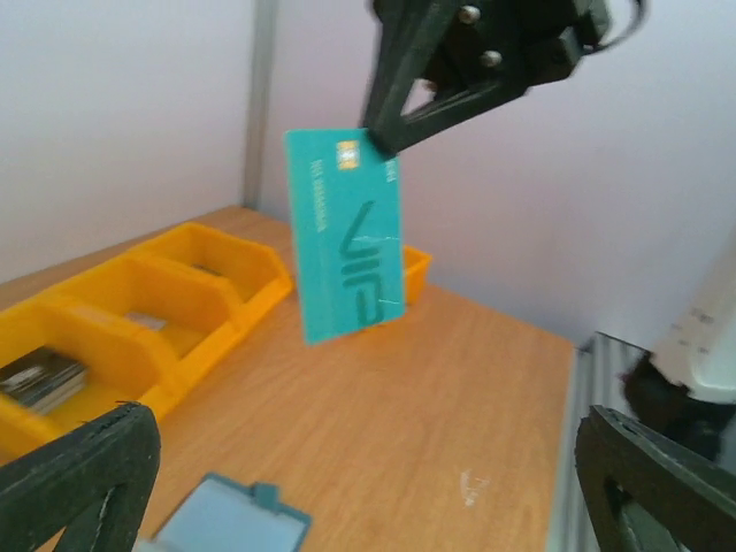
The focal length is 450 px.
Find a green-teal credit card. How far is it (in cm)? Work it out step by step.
Location: (343, 183)
Opposite edges: (340, 130), (354, 330)
Apparent span = sqrt((354 - 340)^2 + (330 - 130)^2) = 200 px
Physical span ≈ 8.3 cm
Distance from the camera = focal length * physical span / apparent span = 450 * 8.3 / 200 = 18.7 cm
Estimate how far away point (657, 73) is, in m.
0.595
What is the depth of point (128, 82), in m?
0.630
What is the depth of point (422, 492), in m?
0.429
